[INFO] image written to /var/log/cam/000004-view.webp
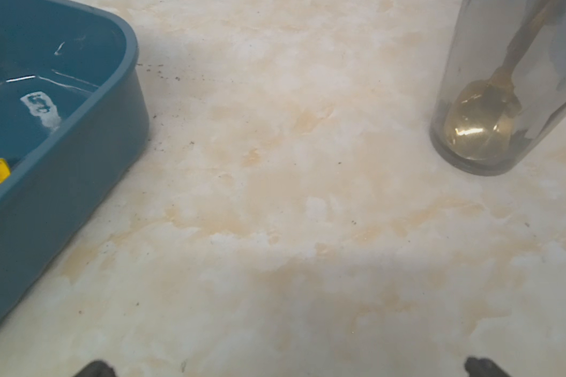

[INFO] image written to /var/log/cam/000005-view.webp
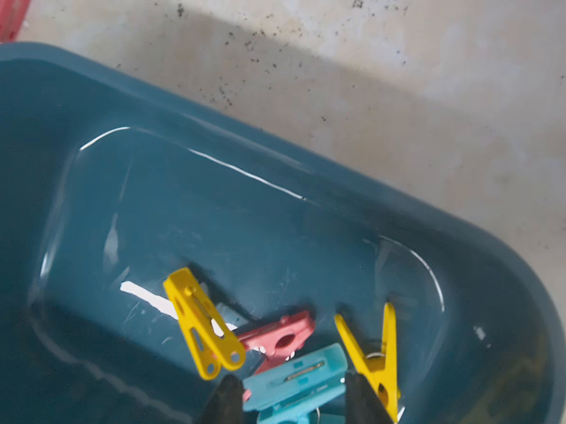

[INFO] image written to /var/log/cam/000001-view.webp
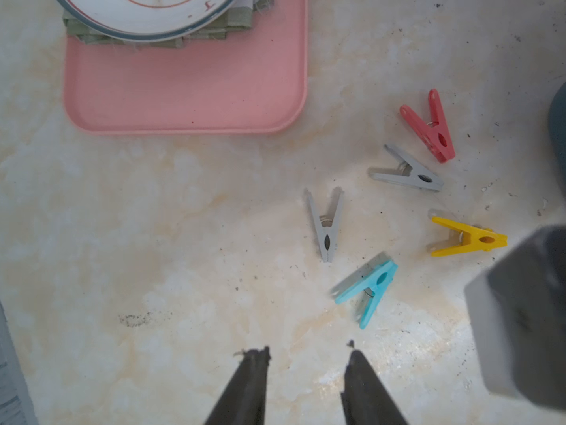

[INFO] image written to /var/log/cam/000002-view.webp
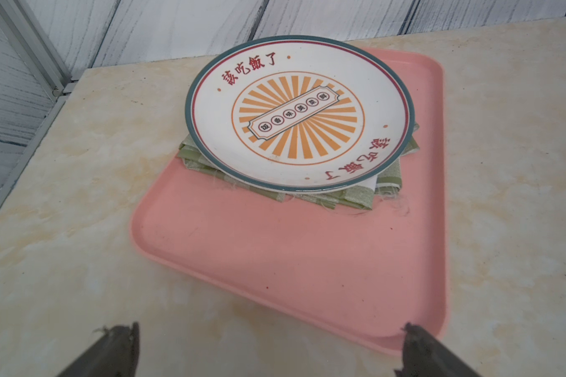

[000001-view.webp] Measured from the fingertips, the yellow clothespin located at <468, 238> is 7.0 inches away.
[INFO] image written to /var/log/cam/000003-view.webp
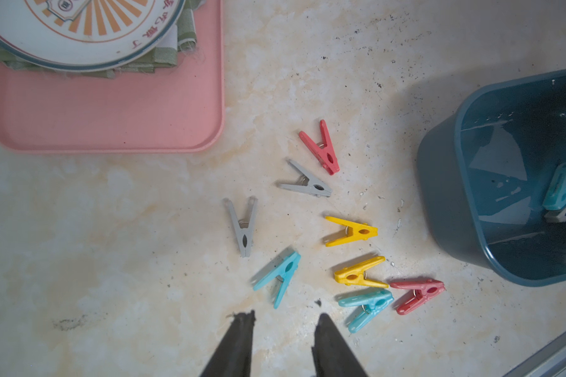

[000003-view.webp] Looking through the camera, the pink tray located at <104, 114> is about 8.5 inches away.
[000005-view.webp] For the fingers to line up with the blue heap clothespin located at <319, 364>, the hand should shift 0.5 inches right.
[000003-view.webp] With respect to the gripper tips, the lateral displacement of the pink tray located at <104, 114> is 6.9 inches left.
